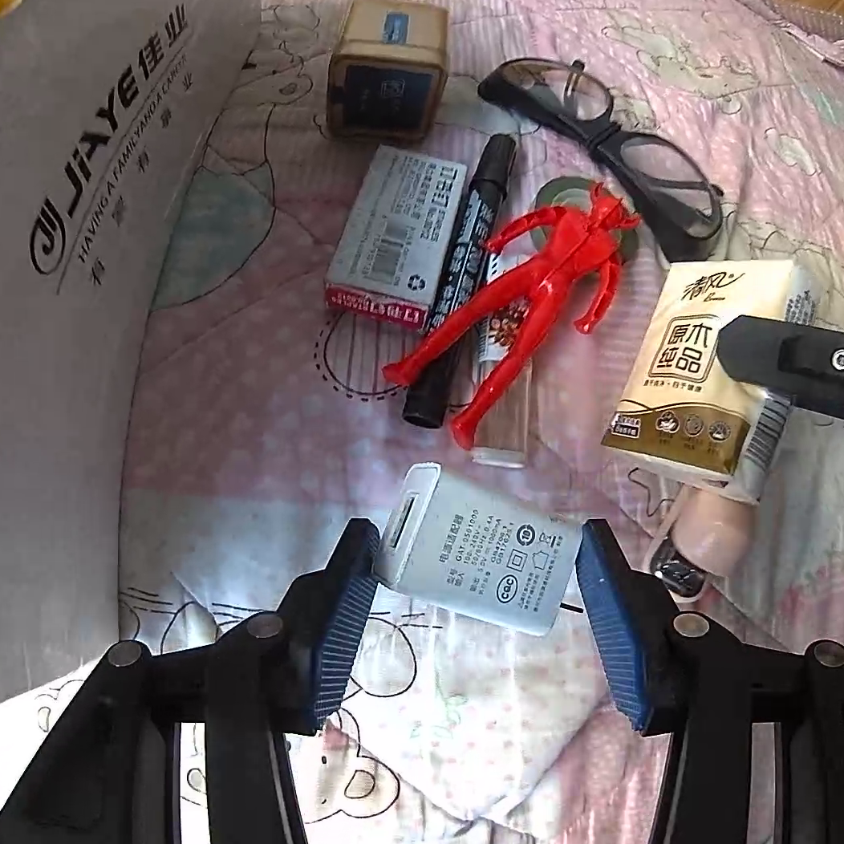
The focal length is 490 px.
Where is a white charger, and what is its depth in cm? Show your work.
Position in the image: (477, 553)
Edges: (454, 612), (500, 492)
Size in pixels = √((500 - 454)² + (612 - 492)²) = 129 px
Real size ≈ 2.9 cm
Distance = focal length · real size / size in pixels = 490 · 2.9 / 129 = 11.0 cm
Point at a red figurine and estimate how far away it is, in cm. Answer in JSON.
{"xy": [525, 292], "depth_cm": 16.9}
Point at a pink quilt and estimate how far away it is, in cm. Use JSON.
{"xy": [837, 124], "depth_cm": 34.7}
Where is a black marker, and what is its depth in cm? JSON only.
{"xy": [466, 283], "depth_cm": 17.0}
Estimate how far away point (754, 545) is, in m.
0.183
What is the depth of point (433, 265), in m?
0.165
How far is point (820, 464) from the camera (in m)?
0.204
